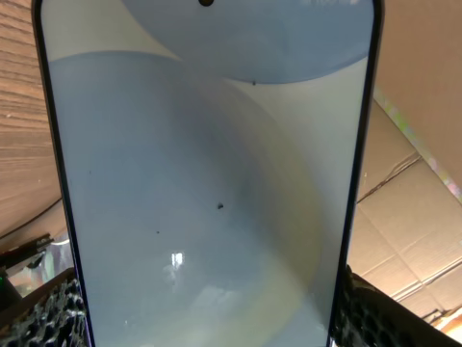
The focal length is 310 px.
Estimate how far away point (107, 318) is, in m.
0.09
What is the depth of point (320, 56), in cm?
6.9
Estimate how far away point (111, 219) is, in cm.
8.1
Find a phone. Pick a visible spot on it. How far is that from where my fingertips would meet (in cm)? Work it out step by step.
Where the fingertips would meet: at (213, 284), depth ~ 9.5 cm
Phone: at (208, 92), depth ~ 7.1 cm
Forward = object depth - fingertip depth = 7.1 - 9.5 = -2.4 cm
Right of the fingertips ~ -0.1 cm
Down from the fingertips ~ -5.2 cm
Total distance = sqrt(forward**2 + right**2 + down**2) = sqrt((-2.4)**2 + (-0.1)**2 + (-5.2)**2) = 5.7 cm
